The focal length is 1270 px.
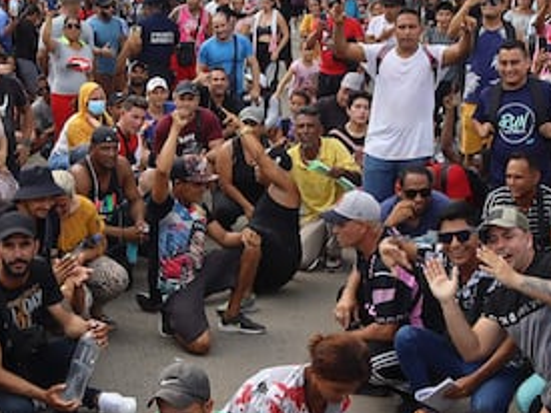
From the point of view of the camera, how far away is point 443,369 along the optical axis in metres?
7.08

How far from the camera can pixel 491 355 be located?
6.70 m

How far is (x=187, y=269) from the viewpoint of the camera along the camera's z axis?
914 cm

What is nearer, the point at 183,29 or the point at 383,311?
the point at 383,311

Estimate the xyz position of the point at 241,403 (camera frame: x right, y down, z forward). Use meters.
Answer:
(-0.15, 0.84, 5.36)

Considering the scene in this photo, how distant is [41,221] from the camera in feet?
26.2

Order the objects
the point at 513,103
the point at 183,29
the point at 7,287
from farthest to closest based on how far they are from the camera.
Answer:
the point at 183,29, the point at 513,103, the point at 7,287

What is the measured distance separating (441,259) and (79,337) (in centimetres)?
202

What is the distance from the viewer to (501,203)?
7.97 m

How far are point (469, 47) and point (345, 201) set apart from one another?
4094 millimetres

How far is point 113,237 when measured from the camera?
31.1 ft

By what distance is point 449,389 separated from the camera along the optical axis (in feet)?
22.2

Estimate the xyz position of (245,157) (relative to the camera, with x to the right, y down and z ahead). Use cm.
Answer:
(-23, -37, 951)

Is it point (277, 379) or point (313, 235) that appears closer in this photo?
point (277, 379)

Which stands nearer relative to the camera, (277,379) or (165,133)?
(277,379)

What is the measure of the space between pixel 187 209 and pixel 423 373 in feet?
8.96

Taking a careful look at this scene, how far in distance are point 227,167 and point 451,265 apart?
2999 millimetres

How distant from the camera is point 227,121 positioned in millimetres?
12108

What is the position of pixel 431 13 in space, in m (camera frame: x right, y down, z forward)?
(2.43, -3.01, 20.01)

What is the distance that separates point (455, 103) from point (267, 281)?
264 centimetres

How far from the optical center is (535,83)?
29.6ft

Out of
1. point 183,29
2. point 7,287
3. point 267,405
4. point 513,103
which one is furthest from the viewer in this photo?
point 183,29

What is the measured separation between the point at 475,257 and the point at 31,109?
5.43m
